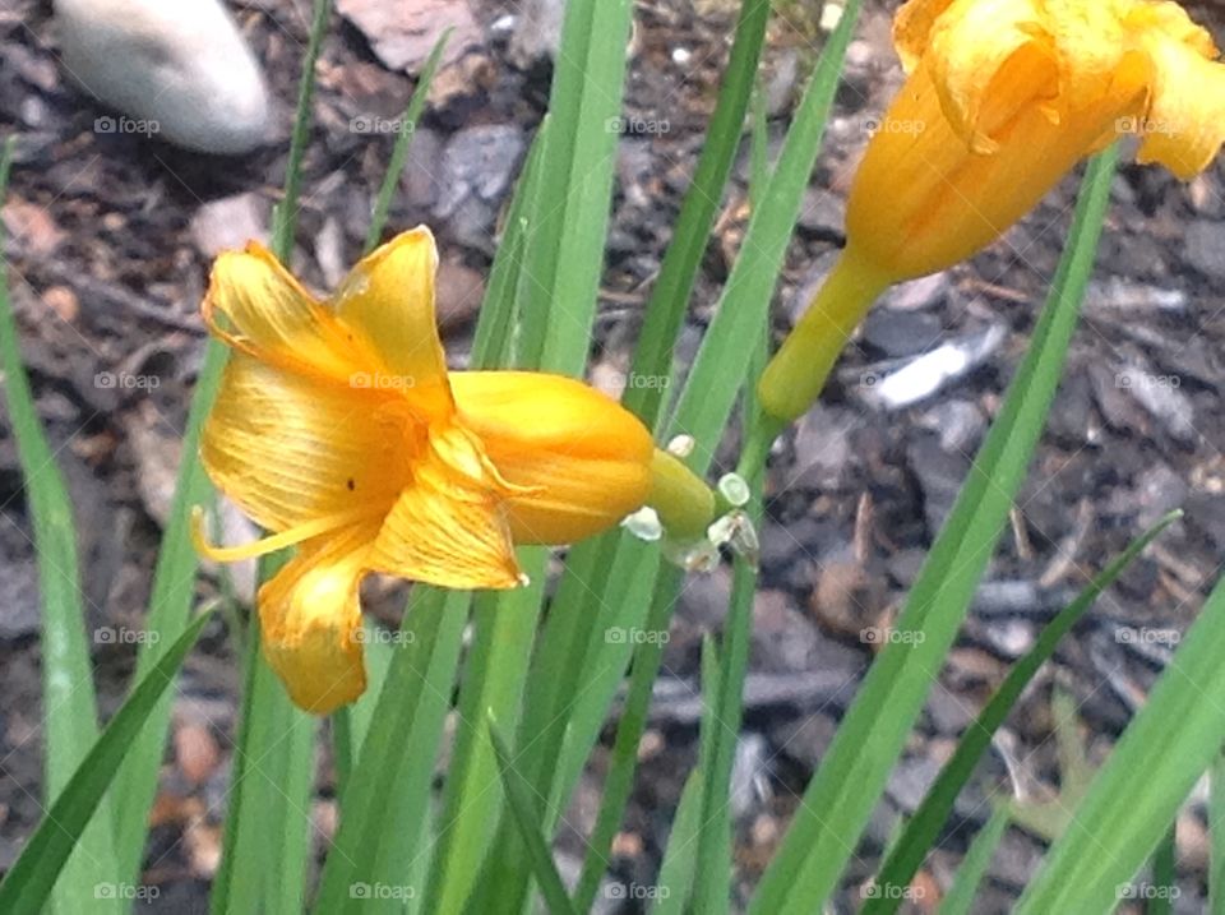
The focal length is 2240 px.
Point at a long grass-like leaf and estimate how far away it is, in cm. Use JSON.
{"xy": [935, 595], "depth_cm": 39.1}
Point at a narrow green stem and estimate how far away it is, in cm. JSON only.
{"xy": [819, 337], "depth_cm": 32.6}
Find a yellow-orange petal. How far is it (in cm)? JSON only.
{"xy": [303, 447], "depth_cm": 29.6}
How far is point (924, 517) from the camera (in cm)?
58.7
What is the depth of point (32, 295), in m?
0.57
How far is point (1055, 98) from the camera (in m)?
0.30
